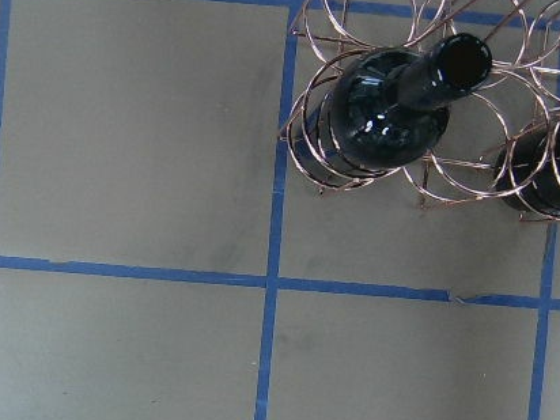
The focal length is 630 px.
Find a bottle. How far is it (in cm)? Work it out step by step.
Position in the image: (385, 113)
Opposite edges: (354, 66), (436, 140)
Apparent size = √((436 - 354)² + (140 - 66)²) = 110 px
True size ≈ 6.5 cm
Distance = focal length × true size / apparent size = 630 × 6.5 / 110 = 37.2 cm
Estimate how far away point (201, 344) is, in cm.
53.4
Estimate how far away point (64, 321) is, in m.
0.531
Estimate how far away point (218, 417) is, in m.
0.536
